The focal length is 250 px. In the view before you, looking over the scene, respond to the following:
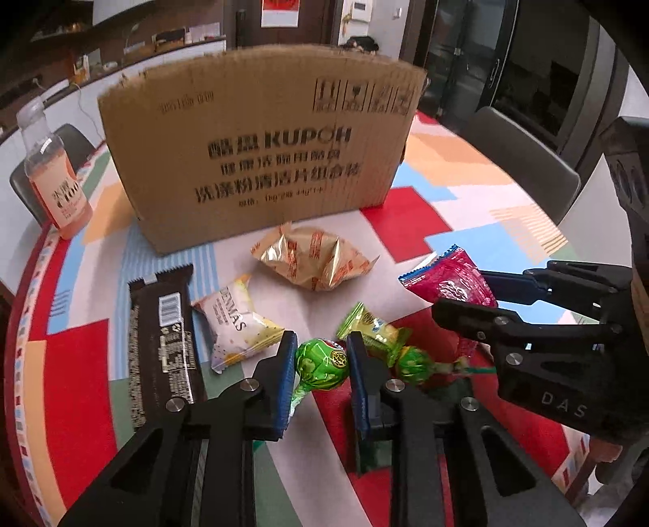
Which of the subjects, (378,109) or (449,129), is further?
(449,129)

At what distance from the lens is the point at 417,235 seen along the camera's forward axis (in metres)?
0.237

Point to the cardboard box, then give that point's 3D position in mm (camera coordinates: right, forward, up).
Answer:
(264,150), at (-39, 154, 86)

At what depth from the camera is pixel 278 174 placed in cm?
17.6

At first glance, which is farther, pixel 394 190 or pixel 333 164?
pixel 394 190

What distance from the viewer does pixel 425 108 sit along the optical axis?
1483mm

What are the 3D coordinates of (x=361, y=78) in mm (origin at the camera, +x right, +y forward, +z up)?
(27, 128, 133)

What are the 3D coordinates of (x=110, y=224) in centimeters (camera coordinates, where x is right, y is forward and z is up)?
(-25.3, 21.4, 6.2)

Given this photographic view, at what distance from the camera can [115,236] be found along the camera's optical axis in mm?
203

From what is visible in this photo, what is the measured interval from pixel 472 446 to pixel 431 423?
0.015 meters

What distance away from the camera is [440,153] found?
0.385m

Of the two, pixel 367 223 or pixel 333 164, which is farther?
pixel 367 223

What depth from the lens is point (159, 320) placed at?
14.3cm

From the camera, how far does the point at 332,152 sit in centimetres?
17.6

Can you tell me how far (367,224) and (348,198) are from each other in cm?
3.2

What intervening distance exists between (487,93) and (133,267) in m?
1.725

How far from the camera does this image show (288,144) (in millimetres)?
157

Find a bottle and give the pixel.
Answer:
(55,178)

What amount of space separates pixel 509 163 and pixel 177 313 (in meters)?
0.739
